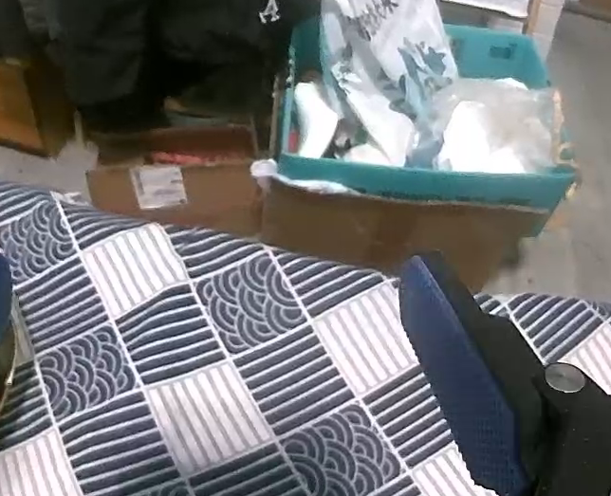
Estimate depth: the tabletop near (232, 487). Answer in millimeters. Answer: I'd estimate 400 millimeters.
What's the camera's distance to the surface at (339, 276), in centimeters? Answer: About 49.3 centimeters from the camera.
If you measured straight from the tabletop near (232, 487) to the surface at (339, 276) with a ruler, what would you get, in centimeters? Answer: About 19.3 centimeters apart.
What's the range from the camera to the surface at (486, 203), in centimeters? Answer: Around 65.3 centimeters.
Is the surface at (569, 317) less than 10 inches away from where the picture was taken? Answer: no
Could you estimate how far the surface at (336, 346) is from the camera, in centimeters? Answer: Estimated at 47.3 centimeters.
